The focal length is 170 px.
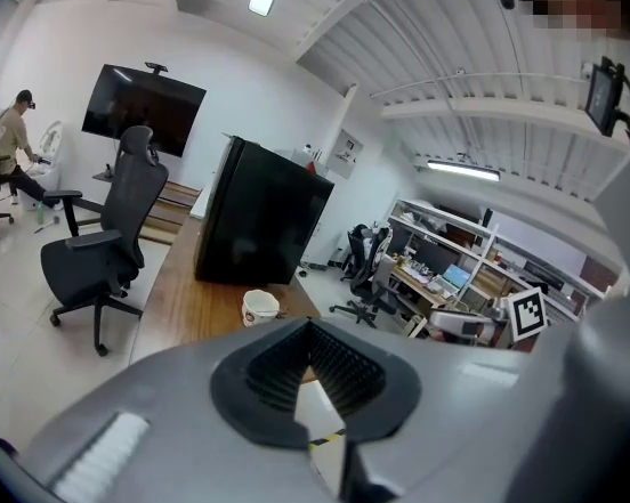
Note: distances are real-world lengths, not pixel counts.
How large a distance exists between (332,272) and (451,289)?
188.0 cm

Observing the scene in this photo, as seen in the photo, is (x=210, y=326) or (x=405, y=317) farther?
(x=405, y=317)

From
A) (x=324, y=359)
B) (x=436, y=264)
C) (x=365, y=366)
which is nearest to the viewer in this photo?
(x=365, y=366)

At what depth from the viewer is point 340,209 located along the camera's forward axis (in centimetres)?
262.0

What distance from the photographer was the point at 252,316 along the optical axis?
1.410 ft

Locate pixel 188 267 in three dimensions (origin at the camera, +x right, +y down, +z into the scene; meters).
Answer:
(-0.462, 0.068, 0.546)

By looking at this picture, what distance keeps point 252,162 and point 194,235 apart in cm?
56.3

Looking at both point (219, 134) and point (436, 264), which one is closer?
point (219, 134)

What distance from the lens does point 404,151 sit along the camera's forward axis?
2.940 metres

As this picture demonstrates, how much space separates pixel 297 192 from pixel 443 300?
1982 mm

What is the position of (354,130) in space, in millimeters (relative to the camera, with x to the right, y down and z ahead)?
(588, -1716, 2097)

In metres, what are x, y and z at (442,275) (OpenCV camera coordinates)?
(1.725, 0.353, 2.075)

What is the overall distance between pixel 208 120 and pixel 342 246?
2740 millimetres

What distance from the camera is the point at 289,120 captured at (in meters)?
1.803

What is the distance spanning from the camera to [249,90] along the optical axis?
4.646ft

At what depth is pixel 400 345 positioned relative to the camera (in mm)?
74

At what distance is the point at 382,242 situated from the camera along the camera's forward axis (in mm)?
1733

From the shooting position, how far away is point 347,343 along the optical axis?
0.262 ft

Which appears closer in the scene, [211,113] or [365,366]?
[365,366]

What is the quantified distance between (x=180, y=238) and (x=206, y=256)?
1.062ft

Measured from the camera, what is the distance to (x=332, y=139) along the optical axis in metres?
2.044

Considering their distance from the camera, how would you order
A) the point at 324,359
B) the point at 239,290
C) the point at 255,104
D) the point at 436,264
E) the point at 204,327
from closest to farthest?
the point at 324,359 < the point at 204,327 < the point at 239,290 < the point at 255,104 < the point at 436,264

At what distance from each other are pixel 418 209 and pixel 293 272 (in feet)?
12.339
